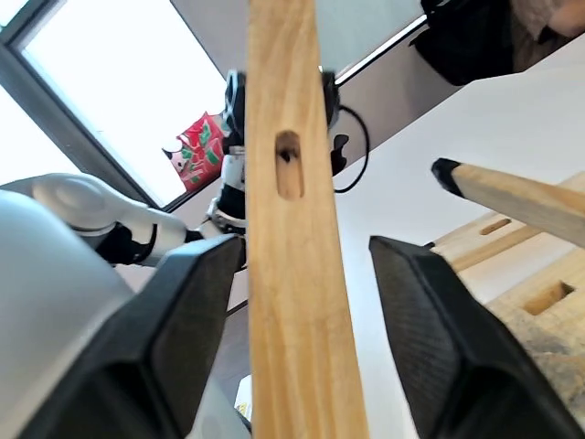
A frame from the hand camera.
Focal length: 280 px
Input: Could you tell me how far apart the surface at (188, 237) and the surface at (48, 176) really are?
Output: about 17.1 cm
Input: distance the surface at (575, 82) and the surface at (257, 332)
Output: about 69.7 cm
Input: Tell me how far into the scene the surface at (547, 197) sits, measured from the camera.
Output: about 11.7 cm
Input: Estimate the camera's range to the surface at (503, 254).
Output: about 29.0 cm
Input: How far is the surface at (281, 255) from where the picture was taken?
Output: about 10.0 cm
Input: depth of the surface at (188, 237)
Output: about 41.5 cm
